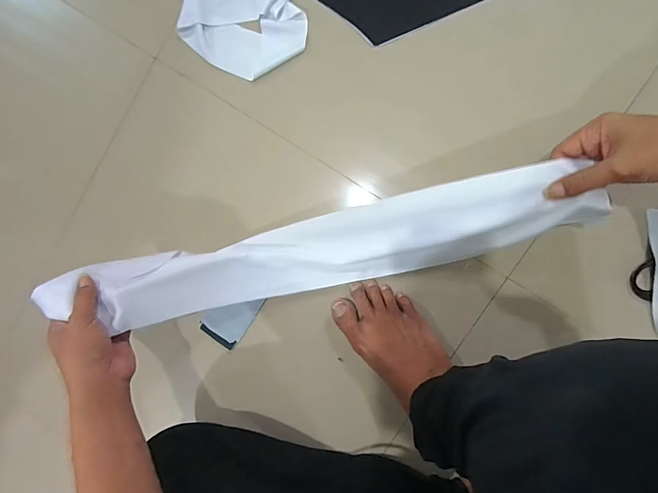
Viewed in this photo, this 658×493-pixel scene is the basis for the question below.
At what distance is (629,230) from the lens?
0.486 metres

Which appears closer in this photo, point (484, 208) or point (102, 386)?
point (102, 386)

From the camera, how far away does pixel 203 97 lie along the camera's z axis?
1.758ft

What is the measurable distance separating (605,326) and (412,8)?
1.594 feet

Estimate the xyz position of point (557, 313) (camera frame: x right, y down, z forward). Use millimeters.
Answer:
(307, 90, 509)

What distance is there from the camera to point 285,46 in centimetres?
53.0

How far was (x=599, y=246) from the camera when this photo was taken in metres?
0.497

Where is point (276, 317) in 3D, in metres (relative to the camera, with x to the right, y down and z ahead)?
(-0.078, 0.106, 0.566)

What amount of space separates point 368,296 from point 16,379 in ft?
2.190

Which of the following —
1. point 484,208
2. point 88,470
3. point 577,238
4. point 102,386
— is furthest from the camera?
point 577,238

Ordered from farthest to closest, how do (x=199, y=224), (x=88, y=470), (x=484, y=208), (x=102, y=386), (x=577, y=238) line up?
(x=199, y=224) > (x=577, y=238) > (x=484, y=208) > (x=102, y=386) > (x=88, y=470)

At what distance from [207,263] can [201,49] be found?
306mm

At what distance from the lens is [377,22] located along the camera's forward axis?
50.6 cm

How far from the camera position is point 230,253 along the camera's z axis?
54.2 cm

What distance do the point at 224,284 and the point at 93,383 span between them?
0.194 m

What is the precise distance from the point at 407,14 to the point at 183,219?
42.1 cm

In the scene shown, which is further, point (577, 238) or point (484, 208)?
point (577, 238)

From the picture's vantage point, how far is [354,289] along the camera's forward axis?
52.3 centimetres

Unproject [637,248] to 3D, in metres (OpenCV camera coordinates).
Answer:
(0.395, 0.003, 0.486)

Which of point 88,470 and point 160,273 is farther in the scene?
point 160,273

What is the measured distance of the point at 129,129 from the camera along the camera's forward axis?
20.64 inches

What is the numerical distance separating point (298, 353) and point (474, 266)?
280 millimetres

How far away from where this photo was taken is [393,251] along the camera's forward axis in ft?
1.697
